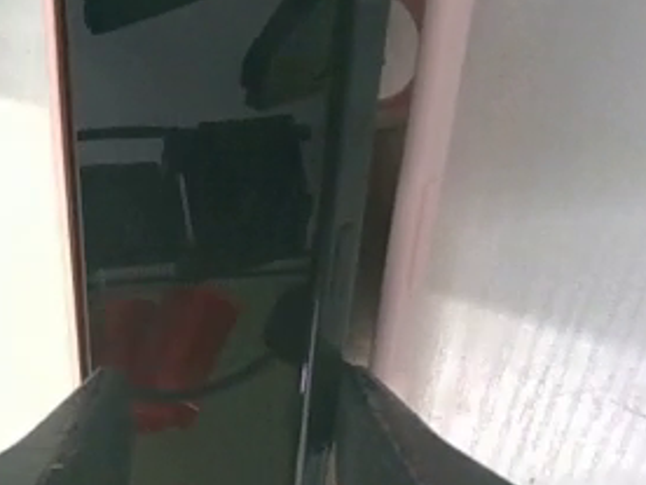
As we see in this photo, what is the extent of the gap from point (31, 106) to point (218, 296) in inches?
2.40

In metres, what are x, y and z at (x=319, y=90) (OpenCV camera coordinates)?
(-0.001, -0.021, 0.130)

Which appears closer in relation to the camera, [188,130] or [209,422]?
[188,130]

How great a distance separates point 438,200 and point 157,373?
6.2cm

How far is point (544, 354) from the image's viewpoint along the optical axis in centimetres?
16.5

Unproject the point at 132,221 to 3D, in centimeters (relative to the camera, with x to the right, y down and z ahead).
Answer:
(-3.5, -0.4, 16.3)

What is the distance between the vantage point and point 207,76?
0.460 feet

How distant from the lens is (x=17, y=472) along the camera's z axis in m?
0.094

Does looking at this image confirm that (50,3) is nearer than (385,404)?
No

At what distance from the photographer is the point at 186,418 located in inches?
6.78

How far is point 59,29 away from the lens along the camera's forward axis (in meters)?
0.153

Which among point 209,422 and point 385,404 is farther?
point 209,422

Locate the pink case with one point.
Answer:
[443, 52]

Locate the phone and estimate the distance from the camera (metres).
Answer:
[190, 123], 0.146 metres

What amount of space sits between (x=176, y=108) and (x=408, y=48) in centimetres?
3.8

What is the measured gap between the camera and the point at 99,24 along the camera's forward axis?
0.148 m

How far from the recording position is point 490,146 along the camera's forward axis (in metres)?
0.151

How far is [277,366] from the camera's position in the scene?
0.153 meters

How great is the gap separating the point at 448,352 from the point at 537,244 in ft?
0.094
